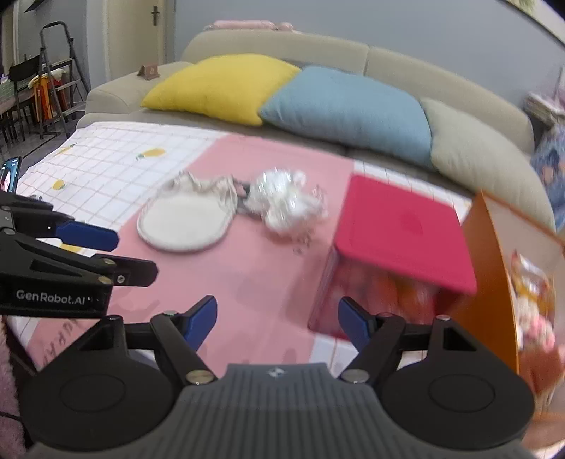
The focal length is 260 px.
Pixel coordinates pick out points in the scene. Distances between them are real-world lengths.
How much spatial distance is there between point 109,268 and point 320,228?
0.916ft

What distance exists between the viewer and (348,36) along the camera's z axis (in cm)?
103.0

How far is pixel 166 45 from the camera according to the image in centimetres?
220.2

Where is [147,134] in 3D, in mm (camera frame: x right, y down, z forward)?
(-322, -250, 551)

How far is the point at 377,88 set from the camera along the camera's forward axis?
617 millimetres

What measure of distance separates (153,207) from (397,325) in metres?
0.344

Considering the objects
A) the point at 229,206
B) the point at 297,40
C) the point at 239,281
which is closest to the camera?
the point at 239,281

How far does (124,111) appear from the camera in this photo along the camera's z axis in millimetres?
743

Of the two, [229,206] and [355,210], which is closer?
[355,210]

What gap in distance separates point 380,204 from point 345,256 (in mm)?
69

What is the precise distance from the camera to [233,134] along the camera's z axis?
1.842 ft

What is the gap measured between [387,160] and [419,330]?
55.5cm

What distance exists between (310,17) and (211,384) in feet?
5.057

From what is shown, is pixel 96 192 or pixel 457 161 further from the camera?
pixel 457 161

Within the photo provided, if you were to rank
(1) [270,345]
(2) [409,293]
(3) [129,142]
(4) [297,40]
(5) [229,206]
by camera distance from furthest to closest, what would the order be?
(4) [297,40], (3) [129,142], (5) [229,206], (1) [270,345], (2) [409,293]

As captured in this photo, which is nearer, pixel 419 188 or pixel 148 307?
pixel 148 307

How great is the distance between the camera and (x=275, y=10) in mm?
1041

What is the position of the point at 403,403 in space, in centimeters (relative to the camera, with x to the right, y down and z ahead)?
(2.7, 3.6, 4.5)

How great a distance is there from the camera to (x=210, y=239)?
310 mm

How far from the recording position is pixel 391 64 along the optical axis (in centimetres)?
92.7

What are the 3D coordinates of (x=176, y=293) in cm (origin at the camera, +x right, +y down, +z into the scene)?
(-11.0, 6.0, 26.0)

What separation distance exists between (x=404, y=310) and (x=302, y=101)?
51.4cm

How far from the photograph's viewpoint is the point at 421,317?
0.192m
